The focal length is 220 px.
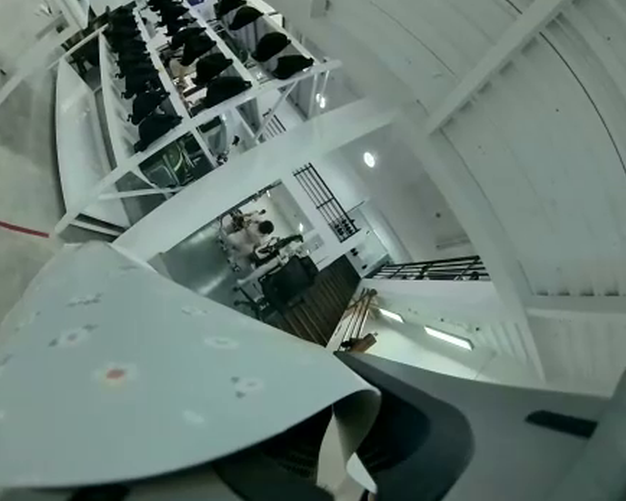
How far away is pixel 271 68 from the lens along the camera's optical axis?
111.8 centimetres

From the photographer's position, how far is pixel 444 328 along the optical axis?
3.620 meters

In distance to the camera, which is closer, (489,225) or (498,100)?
(498,100)

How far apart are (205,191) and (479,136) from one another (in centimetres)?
214.0

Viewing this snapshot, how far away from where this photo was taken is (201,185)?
137.5 cm

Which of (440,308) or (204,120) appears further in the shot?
(440,308)

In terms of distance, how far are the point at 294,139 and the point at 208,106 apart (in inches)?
25.65

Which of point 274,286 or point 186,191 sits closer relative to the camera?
point 186,191

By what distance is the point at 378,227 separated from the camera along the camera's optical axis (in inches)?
312.53

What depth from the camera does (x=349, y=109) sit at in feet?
5.207

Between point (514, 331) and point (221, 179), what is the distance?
3.589 metres

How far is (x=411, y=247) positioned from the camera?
7.132 meters

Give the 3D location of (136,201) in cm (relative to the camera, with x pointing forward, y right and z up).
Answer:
(151.6, -144.2, 39.4)

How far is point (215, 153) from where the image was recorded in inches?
54.06

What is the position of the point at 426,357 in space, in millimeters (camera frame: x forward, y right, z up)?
(3639, 2143, -2066)

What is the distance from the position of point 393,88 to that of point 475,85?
0.839 metres

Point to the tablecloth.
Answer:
[131, 376]

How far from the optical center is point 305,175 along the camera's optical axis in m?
7.603
